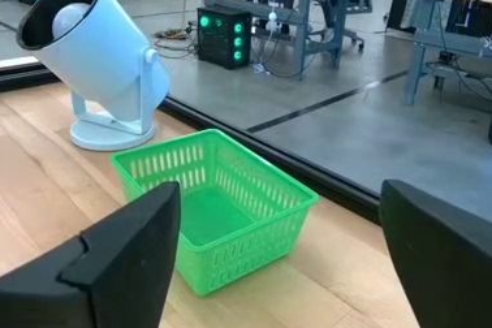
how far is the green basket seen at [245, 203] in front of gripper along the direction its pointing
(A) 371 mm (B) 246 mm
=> (B)
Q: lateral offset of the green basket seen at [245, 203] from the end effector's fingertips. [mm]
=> 11 mm left
